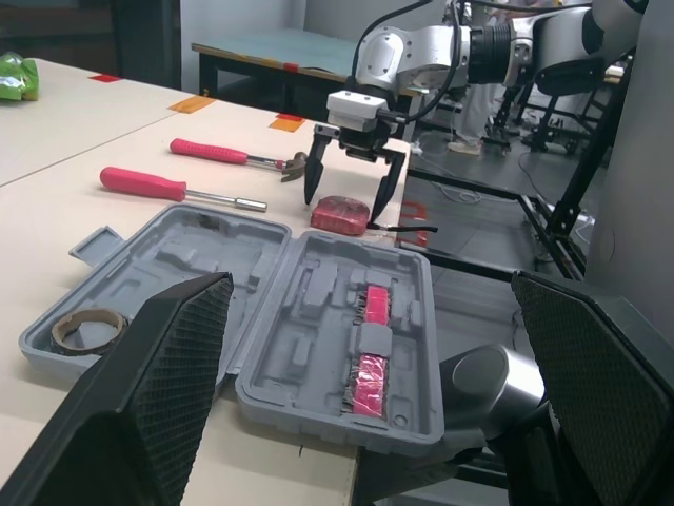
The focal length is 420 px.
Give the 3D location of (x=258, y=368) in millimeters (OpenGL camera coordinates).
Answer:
(-48, -67, -246)

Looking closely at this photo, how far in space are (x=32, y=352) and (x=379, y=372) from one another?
19.5 cm

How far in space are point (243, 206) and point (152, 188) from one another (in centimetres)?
9.3

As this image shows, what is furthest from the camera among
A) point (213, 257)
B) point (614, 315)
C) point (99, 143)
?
point (99, 143)

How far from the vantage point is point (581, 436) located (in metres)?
0.07

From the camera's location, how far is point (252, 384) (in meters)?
0.23

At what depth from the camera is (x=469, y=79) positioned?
1.427ft

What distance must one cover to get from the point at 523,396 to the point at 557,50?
31.7cm

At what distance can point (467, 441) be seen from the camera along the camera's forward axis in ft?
1.24

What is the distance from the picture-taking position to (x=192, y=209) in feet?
1.26

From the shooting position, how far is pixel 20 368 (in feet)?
0.75

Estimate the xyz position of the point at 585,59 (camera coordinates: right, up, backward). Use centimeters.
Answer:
(22.1, 17.7, -36.9)

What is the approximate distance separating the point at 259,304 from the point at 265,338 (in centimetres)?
3.9

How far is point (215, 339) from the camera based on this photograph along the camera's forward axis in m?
0.09

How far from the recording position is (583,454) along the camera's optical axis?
0.07m

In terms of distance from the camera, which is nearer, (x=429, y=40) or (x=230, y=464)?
(x=230, y=464)

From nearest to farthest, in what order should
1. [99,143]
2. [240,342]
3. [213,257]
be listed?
[240,342] → [213,257] → [99,143]

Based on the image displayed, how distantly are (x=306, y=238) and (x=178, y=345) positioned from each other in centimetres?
30.7

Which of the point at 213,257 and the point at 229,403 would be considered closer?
the point at 229,403

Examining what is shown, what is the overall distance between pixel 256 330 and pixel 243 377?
42 mm

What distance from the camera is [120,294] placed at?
0.927 feet

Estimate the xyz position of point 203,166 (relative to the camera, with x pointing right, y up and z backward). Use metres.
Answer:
(-0.170, 0.111, -0.515)

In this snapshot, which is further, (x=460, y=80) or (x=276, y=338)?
(x=460, y=80)
